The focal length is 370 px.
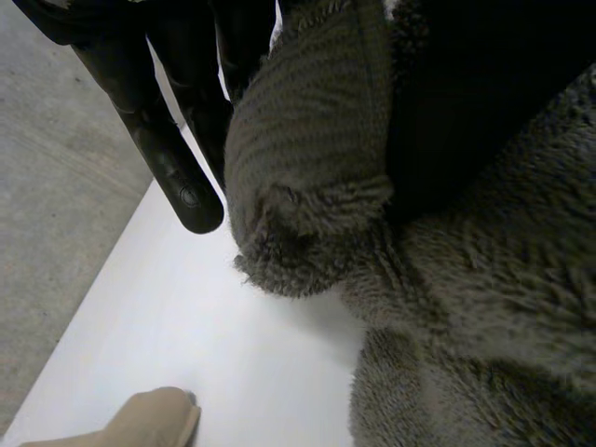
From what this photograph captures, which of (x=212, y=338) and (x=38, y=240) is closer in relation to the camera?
(x=212, y=338)

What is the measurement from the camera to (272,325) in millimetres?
210

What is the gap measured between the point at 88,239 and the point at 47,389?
195 millimetres

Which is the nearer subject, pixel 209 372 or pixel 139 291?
pixel 209 372

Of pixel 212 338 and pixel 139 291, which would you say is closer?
pixel 212 338

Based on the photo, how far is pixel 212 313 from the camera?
25.9 cm

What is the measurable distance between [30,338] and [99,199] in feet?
0.668

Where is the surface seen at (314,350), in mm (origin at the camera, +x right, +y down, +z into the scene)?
(8, 61, 181)

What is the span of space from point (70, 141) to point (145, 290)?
0.906ft

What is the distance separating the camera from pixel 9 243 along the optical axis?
461 mm

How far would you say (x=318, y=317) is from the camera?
18.9cm

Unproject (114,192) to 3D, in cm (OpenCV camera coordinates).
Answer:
(-27.3, -5.1, 53.7)

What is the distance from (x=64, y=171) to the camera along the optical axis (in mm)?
496

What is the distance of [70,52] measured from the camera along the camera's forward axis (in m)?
0.495

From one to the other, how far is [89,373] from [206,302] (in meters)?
0.189

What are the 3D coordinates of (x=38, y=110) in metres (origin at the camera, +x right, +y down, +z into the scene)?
(-0.341, -0.153, 0.474)

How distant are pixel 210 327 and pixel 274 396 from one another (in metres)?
0.085

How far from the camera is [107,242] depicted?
0.534 meters

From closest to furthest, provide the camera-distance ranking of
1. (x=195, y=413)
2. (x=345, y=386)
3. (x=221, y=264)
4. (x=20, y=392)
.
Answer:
(x=345, y=386) < (x=195, y=413) < (x=221, y=264) < (x=20, y=392)

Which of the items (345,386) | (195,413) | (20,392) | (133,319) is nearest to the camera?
(345,386)

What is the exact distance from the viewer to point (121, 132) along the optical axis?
540 millimetres

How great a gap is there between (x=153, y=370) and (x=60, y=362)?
0.260 metres

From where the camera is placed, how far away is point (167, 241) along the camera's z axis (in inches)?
15.46
